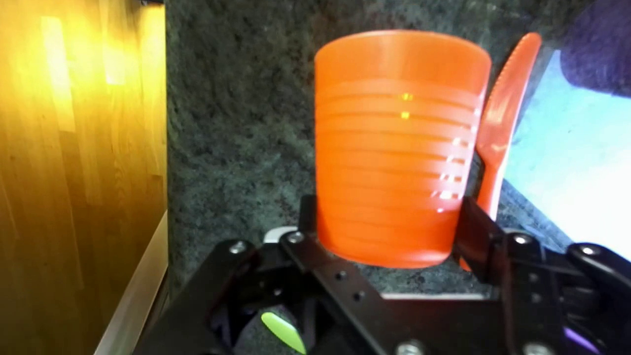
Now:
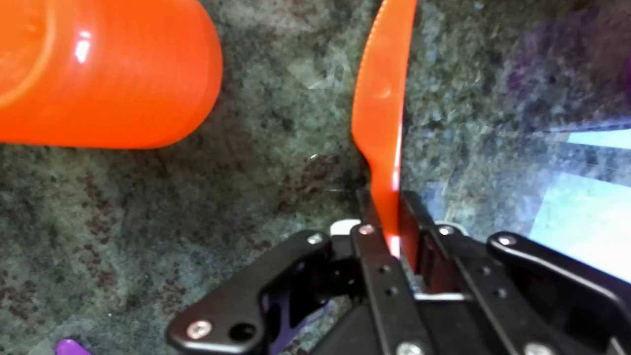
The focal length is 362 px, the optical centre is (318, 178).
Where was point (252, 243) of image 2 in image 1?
hidden
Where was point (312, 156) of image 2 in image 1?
hidden
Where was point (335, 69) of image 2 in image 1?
hidden
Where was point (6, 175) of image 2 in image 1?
[226, 205]
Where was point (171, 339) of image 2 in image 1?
on the gripper
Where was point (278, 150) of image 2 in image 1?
hidden
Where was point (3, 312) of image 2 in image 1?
hidden
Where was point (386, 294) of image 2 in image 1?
on the gripper
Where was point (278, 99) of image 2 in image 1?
hidden
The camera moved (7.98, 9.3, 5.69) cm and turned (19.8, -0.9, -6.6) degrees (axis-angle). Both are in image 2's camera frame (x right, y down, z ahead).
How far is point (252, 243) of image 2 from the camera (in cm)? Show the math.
Match in image 1: hidden, so can't triangulate
Depth by eye ≈ 17.5 cm
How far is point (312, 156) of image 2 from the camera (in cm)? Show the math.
Match in image 1: hidden, so can't triangulate
Depth by eye ≈ 16.8 cm
